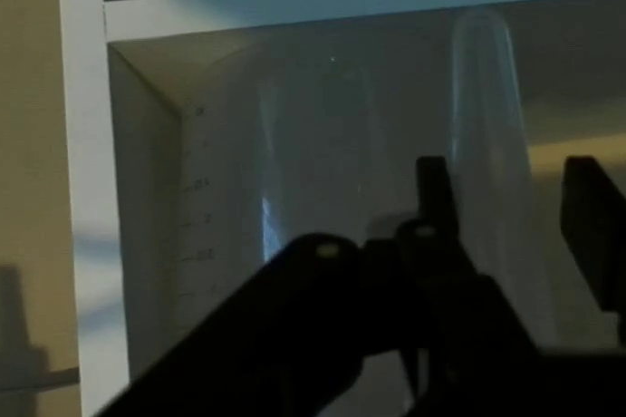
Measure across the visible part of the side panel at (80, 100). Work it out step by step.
Actual size ~ 1.3 cm
Edge pixels: (65, 101), (110, 99)
Size in the image = sqrt((110 - 65)**2 + (101 - 99)**2) = 45 px
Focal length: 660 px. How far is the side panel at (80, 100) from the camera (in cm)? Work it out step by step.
Distance = focal length * actual size / size in the image = 660 * 1.3 / 45 = 19.1 cm
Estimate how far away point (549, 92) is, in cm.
38.6
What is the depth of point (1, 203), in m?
0.571
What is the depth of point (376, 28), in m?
0.223
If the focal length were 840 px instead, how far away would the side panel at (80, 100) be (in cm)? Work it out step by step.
Distance = focal length * actual size / size in the image = 840 * 1.3 / 45 = 24.3 cm
